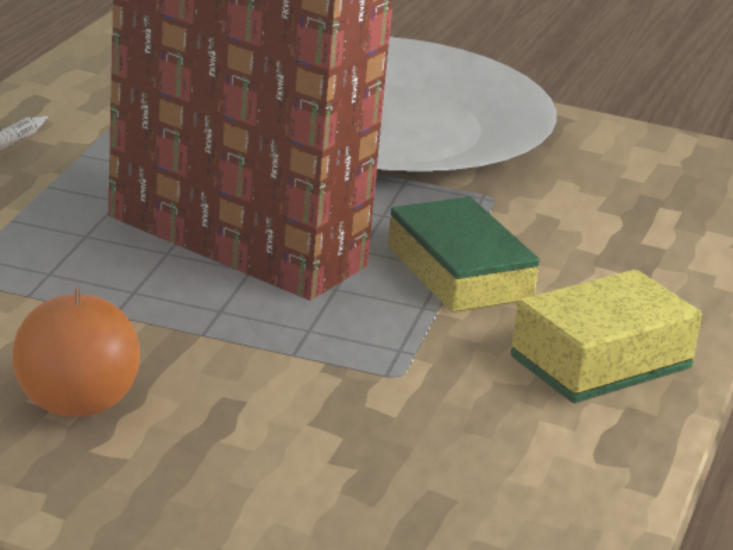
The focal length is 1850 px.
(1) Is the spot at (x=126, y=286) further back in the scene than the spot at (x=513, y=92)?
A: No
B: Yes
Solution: A
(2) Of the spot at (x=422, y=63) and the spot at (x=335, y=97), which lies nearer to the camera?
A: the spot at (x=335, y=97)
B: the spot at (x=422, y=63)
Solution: A
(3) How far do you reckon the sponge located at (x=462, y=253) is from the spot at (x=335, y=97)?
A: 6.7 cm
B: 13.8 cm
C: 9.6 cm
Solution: B
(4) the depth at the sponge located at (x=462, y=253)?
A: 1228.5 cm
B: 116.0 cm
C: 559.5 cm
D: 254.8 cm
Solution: B
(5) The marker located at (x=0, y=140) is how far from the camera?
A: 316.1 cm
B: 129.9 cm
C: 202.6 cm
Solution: B
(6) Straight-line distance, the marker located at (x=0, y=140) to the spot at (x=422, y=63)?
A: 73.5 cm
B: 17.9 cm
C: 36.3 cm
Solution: C
